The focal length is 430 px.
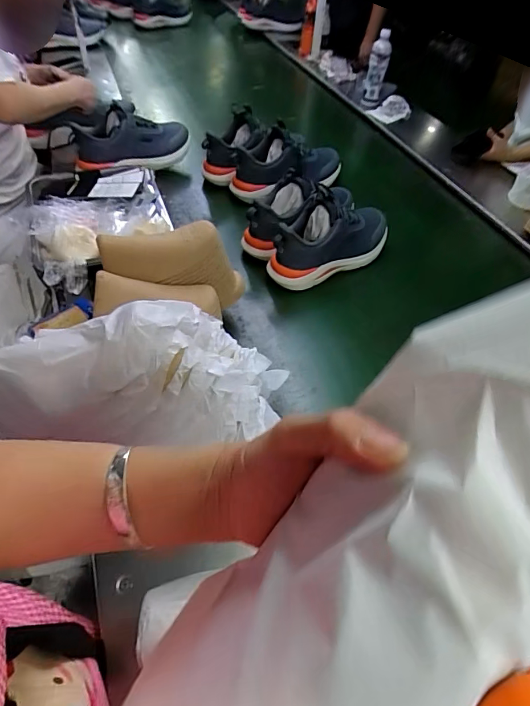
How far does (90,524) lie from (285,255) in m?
0.669

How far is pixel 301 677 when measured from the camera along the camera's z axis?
14.2 cm

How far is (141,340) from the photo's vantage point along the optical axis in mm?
397

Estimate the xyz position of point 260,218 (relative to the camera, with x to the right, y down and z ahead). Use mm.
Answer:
(-9, -271, 866)

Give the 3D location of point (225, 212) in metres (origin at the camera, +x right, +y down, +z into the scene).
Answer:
(-0.102, -0.362, 1.105)

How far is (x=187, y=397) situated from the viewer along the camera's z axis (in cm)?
42.5

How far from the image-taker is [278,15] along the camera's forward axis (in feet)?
7.097

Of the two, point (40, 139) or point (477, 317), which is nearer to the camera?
point (477, 317)

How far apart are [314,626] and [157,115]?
184.6 centimetres

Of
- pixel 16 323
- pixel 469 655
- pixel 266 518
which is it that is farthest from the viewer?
pixel 16 323

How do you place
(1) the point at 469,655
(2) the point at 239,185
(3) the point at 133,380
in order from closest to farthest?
(1) the point at 469,655
(3) the point at 133,380
(2) the point at 239,185

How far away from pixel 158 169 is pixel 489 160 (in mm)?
1007

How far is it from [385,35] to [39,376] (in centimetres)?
159.1

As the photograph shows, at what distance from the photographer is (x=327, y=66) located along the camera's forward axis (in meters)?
1.868

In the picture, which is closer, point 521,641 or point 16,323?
point 521,641

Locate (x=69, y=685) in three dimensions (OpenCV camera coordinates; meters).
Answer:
(-0.140, 0.239, 0.308)

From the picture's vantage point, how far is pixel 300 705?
5.42 inches

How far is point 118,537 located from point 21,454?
78 millimetres

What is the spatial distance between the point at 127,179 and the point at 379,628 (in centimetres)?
100.8

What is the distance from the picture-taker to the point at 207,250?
667mm

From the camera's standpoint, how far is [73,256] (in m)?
0.795

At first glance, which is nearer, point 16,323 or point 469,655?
point 469,655

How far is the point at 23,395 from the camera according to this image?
0.419 m
